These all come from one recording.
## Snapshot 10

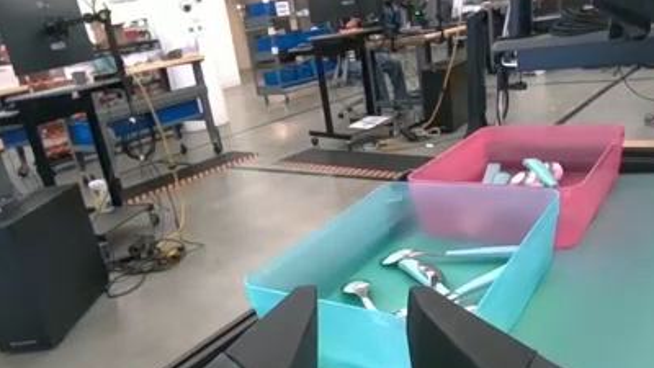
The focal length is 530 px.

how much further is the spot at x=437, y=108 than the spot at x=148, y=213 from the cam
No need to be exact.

0.8 metres

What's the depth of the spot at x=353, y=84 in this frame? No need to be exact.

5.6 metres

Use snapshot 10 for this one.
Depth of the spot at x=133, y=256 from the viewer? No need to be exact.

3.0 metres

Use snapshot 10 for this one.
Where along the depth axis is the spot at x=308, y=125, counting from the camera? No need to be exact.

5.5 metres

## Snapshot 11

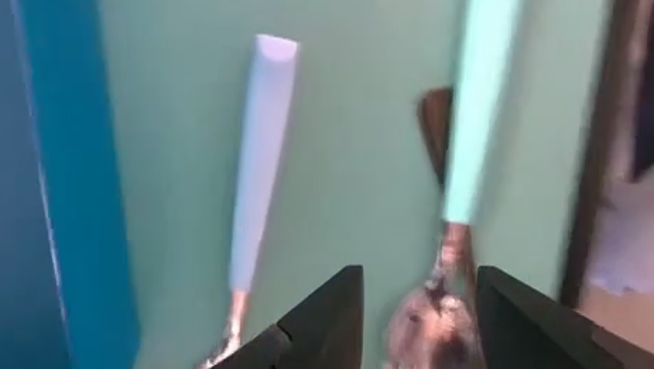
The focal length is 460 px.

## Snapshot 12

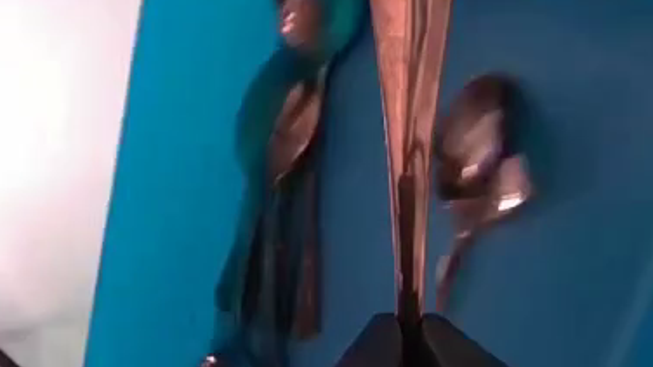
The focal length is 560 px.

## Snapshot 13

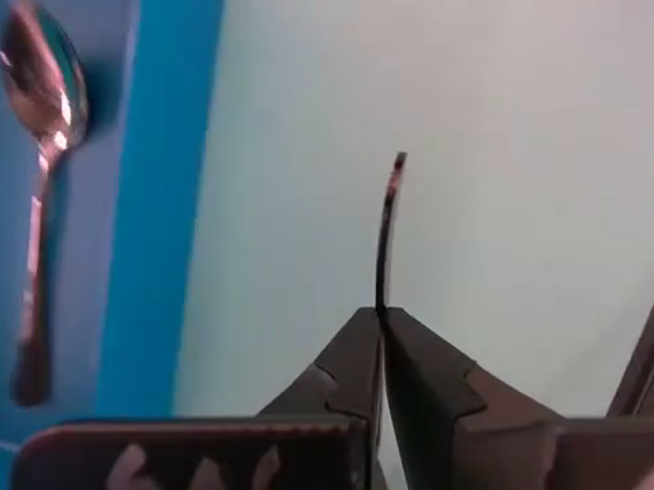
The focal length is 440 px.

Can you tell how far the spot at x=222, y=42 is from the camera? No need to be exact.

0.2 metres

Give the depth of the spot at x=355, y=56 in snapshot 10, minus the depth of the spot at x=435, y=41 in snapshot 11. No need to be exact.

4.8 metres

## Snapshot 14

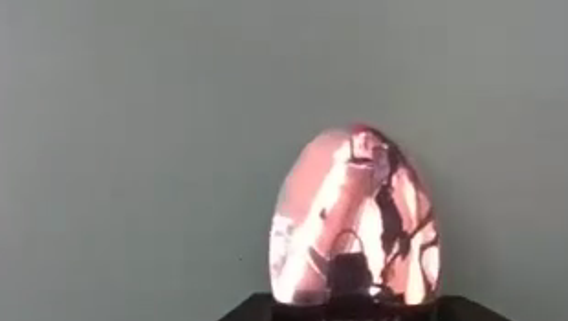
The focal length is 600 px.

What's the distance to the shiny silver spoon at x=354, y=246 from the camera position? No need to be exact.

0.1 metres

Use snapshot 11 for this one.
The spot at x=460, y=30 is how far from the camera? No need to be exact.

0.2 metres

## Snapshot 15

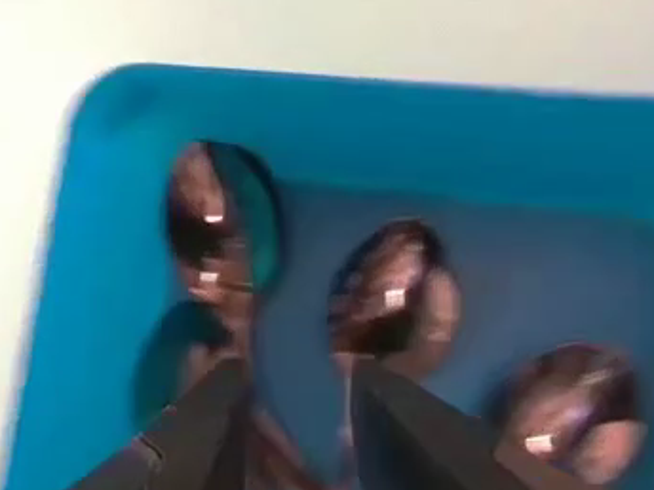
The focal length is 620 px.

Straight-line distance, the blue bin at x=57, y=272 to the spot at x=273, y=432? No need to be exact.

0.1 metres

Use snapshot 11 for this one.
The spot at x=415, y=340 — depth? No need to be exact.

0.2 metres

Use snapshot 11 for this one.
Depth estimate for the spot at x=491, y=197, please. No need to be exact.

0.2 metres

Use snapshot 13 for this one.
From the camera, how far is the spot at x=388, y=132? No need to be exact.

0.2 metres

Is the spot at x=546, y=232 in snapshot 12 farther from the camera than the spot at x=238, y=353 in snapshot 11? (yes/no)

yes

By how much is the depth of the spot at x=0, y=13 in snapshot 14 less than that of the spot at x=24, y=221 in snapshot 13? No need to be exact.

0.1 metres

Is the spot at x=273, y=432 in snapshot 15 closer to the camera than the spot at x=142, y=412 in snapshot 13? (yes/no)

no

